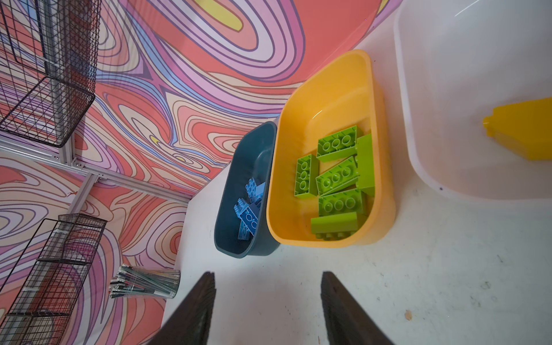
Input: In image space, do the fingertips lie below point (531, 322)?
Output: nope
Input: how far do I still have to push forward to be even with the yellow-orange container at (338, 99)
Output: 0.283 m
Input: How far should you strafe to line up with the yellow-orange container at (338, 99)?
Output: right: 0.130 m
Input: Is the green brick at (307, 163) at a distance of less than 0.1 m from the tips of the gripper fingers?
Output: nope
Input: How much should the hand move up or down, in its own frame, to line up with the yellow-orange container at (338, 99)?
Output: up: 0.042 m
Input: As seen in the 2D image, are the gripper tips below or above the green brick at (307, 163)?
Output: below
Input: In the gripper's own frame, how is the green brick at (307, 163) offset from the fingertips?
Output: right: 0.074 m, down: 0.044 m, forward: 0.227 m
